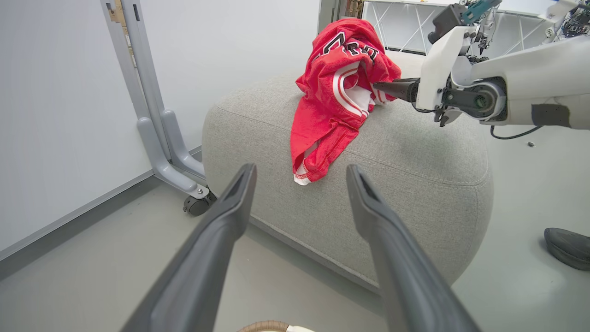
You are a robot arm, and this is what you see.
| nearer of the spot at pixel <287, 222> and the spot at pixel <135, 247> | spot at pixel <287, 222> |
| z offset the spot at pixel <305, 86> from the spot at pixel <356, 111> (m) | 0.05 |
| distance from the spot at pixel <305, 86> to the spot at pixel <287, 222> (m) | 0.27 |
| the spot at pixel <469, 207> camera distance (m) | 0.30 |
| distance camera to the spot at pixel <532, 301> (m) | 0.49 |
